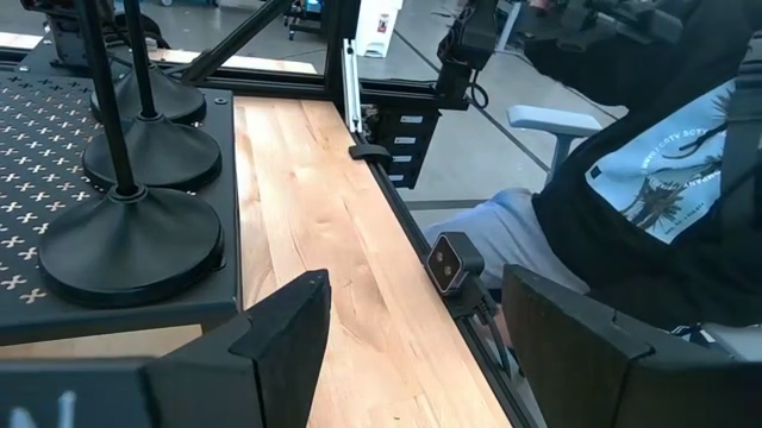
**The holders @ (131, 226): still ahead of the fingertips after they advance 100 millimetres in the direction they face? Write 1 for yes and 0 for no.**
0

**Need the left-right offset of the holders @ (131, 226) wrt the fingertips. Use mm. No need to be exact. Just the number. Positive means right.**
-110

